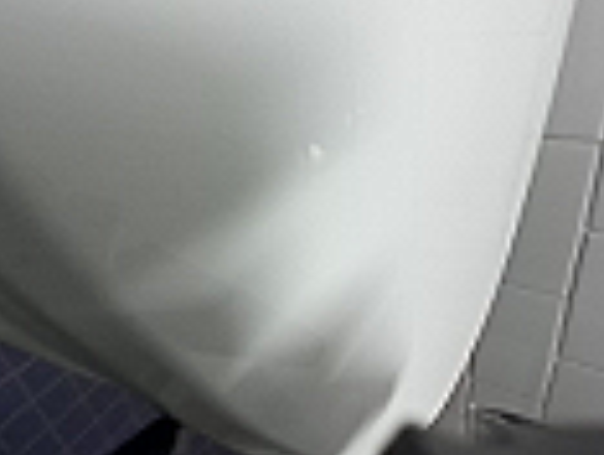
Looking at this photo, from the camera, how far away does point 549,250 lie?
0.44 m

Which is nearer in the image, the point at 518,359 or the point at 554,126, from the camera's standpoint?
the point at 554,126

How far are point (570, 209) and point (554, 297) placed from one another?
95 millimetres

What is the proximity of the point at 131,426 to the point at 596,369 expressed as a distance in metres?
0.60

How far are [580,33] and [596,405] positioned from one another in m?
0.36

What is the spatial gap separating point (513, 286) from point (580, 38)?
231mm

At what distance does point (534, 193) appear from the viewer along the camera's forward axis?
0.43m

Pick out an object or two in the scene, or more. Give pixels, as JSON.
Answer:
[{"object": "glossy lid", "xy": [209, 183]}]

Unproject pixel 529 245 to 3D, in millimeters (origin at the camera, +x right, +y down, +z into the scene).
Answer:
(208, 17, 451)

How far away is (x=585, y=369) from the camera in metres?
0.48

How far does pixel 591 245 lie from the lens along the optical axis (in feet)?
1.38

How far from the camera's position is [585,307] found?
451mm

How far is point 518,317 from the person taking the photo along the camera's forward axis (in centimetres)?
49.6

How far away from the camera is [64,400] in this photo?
566mm

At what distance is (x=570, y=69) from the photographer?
1.203ft

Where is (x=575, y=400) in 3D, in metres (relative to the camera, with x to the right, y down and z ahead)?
(0.283, 0.181, 0.507)
